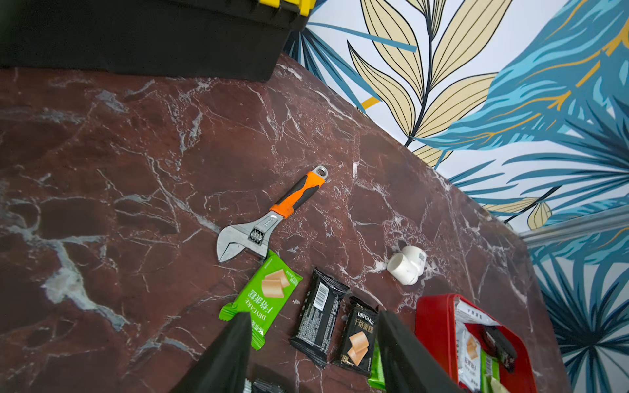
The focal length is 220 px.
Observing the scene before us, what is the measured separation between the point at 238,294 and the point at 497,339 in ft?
1.27

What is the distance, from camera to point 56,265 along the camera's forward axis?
17.8cm

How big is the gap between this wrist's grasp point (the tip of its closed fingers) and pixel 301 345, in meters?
0.17

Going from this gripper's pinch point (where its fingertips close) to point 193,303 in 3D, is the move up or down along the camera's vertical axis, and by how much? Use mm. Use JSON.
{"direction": "down", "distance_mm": 47}

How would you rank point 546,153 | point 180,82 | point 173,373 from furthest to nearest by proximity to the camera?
point 546,153 > point 180,82 > point 173,373

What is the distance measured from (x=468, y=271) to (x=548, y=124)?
0.33 meters

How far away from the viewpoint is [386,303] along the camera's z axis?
0.33 metres

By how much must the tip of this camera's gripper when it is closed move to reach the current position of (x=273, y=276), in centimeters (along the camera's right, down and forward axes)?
(-4.5, 3.5, 15.1)

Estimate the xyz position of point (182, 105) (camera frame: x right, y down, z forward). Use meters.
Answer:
(-0.171, -0.110, 0.288)

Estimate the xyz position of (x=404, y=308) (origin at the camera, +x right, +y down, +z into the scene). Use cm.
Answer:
(14.0, 16.3, 33.9)

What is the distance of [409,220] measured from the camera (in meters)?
0.43

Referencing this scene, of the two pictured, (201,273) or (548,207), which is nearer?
(201,273)

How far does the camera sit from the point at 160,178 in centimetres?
24.0

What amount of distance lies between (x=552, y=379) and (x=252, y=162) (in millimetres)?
732

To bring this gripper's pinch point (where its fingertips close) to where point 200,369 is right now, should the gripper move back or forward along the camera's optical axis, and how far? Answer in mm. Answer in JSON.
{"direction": "back", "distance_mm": 32}

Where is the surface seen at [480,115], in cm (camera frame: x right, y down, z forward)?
(36.2, -16.2, 47.7)

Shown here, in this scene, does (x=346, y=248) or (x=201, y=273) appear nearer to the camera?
(x=201, y=273)

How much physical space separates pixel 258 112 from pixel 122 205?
21.3 centimetres

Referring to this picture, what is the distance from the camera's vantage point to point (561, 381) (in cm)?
47.5

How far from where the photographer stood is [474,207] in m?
0.60

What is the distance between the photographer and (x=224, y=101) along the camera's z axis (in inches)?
12.73

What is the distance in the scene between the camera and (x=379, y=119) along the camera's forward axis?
529 millimetres

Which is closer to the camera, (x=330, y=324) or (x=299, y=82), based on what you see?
(x=330, y=324)

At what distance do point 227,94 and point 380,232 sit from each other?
32.1 centimetres

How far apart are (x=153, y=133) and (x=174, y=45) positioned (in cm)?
9.9

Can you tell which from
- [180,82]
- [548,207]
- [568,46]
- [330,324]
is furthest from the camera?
[548,207]

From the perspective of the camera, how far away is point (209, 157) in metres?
0.28
